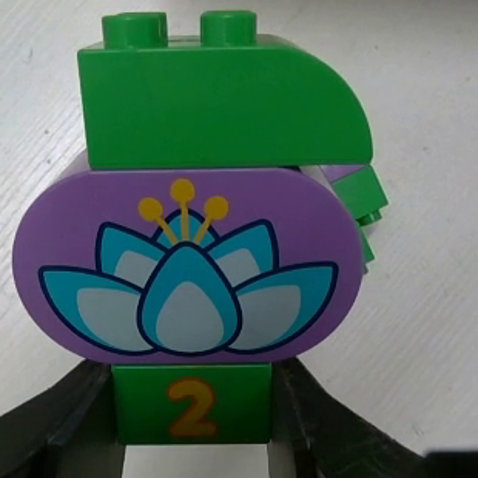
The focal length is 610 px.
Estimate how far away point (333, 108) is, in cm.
10.0
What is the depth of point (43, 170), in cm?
28.9
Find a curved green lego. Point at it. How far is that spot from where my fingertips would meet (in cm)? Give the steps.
Where the fingertips would meet: pixel (197, 357), depth ≈ 14.9 cm
Curved green lego: pixel (224, 107), depth ≈ 10.0 cm
Forward = object depth − fingertip depth = 10.0 − 14.9 = -4.9 cm
Right of the fingertips ≈ 0.6 cm
Down from the fingertips ≈ -4.7 cm
Total distance = √(forward² + right² + down²) = √((-4.9)² + 0.6² + (-4.7)²) = 6.8 cm
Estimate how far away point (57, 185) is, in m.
0.105
